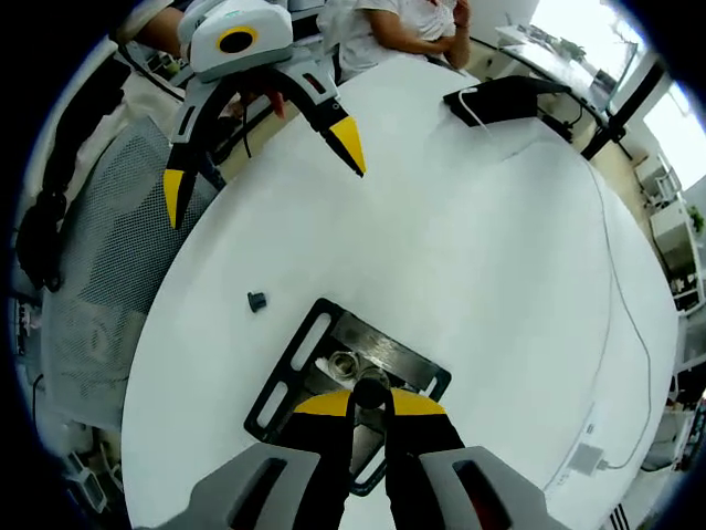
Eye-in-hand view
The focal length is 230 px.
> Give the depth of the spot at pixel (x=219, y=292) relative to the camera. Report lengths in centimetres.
20.8 centimetres or so.
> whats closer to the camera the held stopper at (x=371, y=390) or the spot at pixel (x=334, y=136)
The held stopper at (x=371, y=390) sits closer.
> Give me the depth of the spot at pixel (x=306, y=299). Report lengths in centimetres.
20.3 centimetres or so.
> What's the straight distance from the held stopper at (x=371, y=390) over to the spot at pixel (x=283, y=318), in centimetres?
Estimated: 11.3 centimetres.
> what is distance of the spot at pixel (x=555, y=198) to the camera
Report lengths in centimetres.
It's about 23.3 centimetres away.
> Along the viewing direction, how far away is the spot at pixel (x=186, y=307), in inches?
8.0 inches from the camera.
